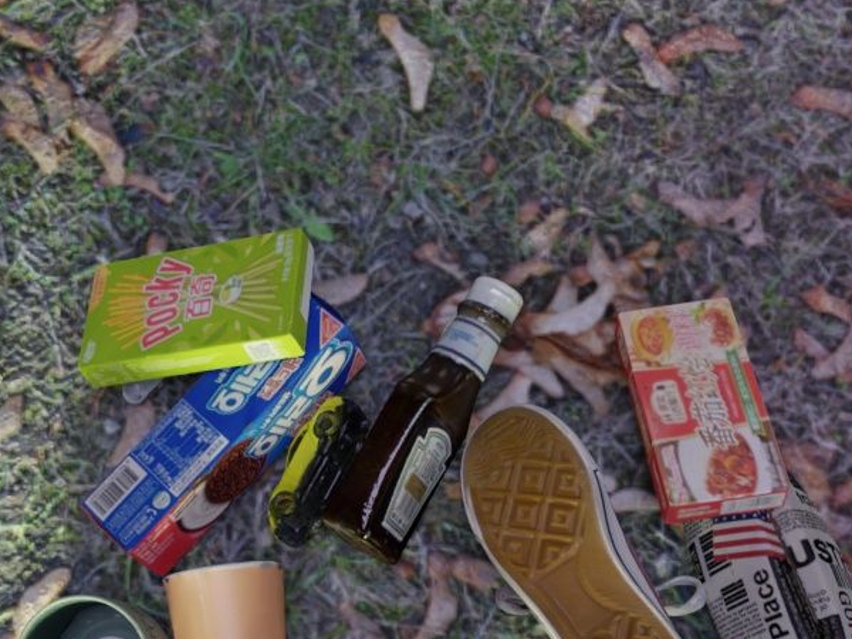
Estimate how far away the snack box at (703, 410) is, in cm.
83.6
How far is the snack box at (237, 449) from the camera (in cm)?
85.7
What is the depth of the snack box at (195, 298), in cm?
85.6
